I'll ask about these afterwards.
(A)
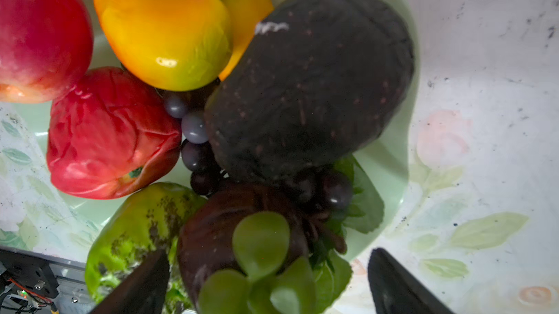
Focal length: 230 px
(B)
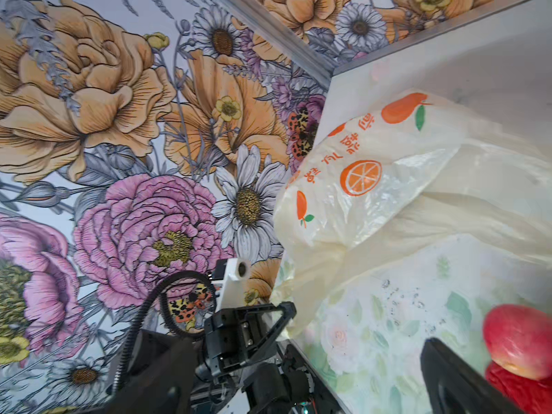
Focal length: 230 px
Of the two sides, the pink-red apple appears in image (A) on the left.
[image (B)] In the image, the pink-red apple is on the right.
